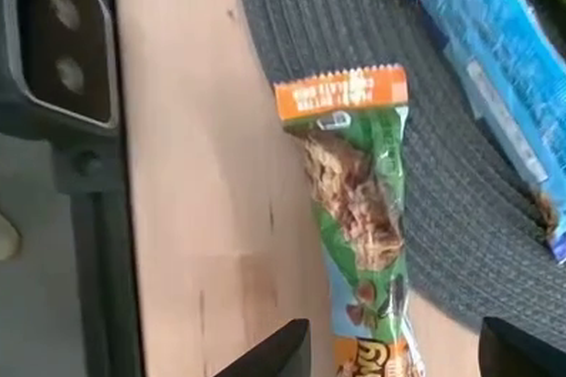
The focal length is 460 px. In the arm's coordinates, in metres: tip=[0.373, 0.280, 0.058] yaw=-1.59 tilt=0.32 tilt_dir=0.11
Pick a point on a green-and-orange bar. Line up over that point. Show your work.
Green-and-orange bar: at (361, 270)
Spot straight below the gripper: (388, 306)
Offset right in the image ≈ -0.009 m
Offset up in the image ≈ 0.012 m
Image right, in the arm's axes = (cos(yaw), sin(yaw)) = (cos(-1.59), sin(-1.59)) = (-0.019, -1.000)
Image up, in the arm's axes = (-sin(yaw), cos(yaw)) = (1.000, -0.019)
Move = offset right · image right + offset up · image up = -0.009 · (-0.019, -1.000) + 0.012 · (1.000, -0.019) = (0.012, 0.009) m
Goal = tip + move = (0.373, 0.280) + (0.012, 0.009) = (0.385, 0.289) m
Distance to move = √(0.012² + 0.009²) = 0.015 m
Lined up before the move (within 0.02 m)? 0.015 < 0.02, so yes
